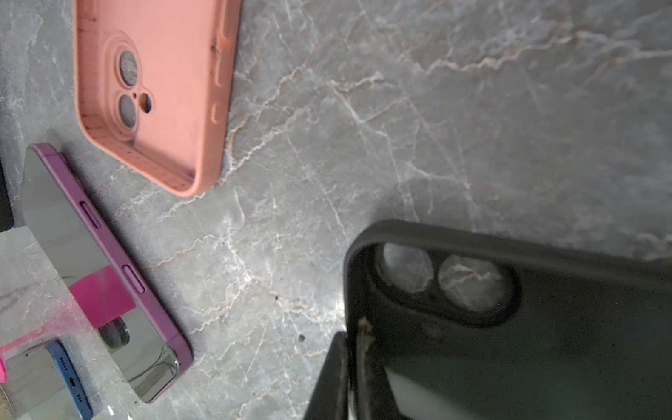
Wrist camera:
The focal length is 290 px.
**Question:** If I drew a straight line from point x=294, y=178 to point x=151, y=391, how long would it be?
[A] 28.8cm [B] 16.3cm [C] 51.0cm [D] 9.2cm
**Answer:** [B] 16.3cm

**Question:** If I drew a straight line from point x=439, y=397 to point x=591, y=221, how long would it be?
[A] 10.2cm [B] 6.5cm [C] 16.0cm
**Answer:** [B] 6.5cm

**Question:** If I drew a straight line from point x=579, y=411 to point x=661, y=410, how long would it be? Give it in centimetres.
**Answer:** 1.6cm

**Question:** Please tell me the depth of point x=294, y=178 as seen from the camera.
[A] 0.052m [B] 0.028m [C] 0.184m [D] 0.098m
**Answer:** [D] 0.098m

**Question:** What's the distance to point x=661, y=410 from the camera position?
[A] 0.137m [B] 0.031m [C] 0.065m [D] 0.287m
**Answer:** [C] 0.065m

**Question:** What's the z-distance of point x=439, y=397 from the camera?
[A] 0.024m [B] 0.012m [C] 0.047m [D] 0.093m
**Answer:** [D] 0.093m

